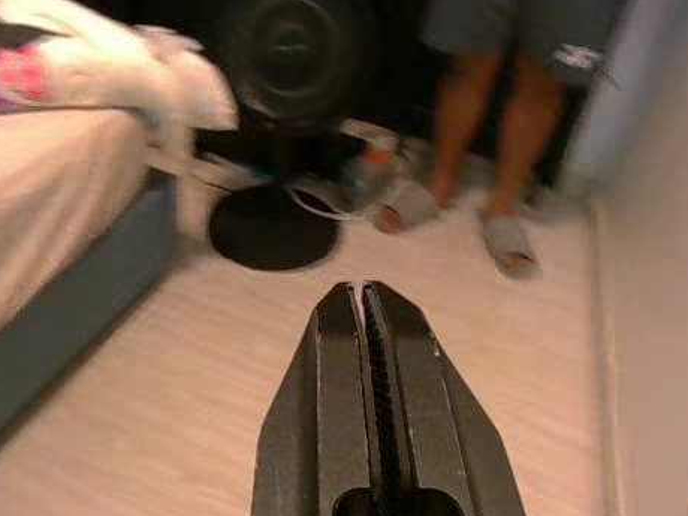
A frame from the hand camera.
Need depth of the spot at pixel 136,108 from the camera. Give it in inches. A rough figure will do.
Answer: About 37 in.
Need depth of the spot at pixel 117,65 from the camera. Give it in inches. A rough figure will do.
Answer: About 34 in.
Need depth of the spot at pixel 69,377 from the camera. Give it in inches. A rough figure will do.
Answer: About 41 in.
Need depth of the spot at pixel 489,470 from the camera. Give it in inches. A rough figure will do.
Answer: About 3 in.
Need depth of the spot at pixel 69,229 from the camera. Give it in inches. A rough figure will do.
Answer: About 33 in.
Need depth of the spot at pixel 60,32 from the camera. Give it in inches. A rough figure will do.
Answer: About 34 in.
